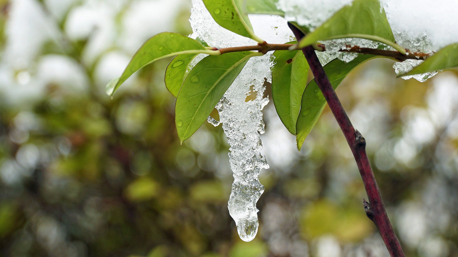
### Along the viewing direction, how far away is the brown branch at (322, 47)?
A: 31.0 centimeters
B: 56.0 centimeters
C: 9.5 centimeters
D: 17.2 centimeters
D

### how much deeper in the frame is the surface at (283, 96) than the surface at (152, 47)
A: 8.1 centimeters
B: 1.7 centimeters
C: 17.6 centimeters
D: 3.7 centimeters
D

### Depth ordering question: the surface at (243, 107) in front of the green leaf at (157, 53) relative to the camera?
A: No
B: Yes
A

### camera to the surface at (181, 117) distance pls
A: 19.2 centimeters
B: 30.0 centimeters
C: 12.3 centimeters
A

